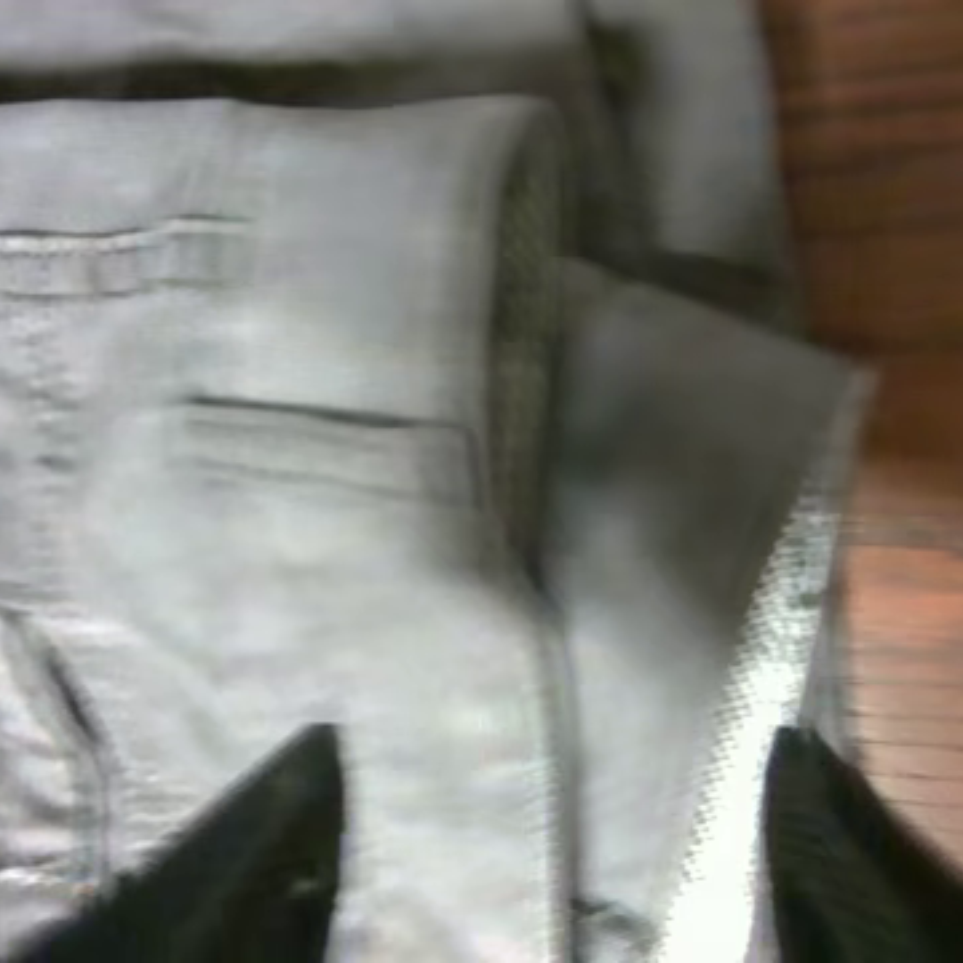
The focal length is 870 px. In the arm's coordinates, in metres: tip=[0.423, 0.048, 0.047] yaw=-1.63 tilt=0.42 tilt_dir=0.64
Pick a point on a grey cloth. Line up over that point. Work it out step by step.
Grey cloth: at (151, 351)
Going straight down, the gripper lands at: (616, 698)
Offset right in the picture: about -0.074 m
Offset up in the picture: about 0.050 m
Picture right, in the arm's axes = (cos(yaw), sin(yaw)) = (cos(-1.63), sin(-1.63)) = (-0.059, -0.998)
Picture up, in the arm's axes = (-sin(yaw), cos(yaw)) = (0.998, -0.059)
Move = offset right * picture right + offset up * picture up = -0.074 * (-0.059, -0.998) + 0.050 * (0.998, -0.059) = (0.054, 0.071) m
Target = tip + move = (0.423, 0.048) + (0.054, 0.071) = (0.477, 0.119) m
Distance to move = sqrt(0.054^2 + 0.071^2) = 0.089 m
Lined up before moving (within 0.02 m)? 0.089 >= 0.02, so no
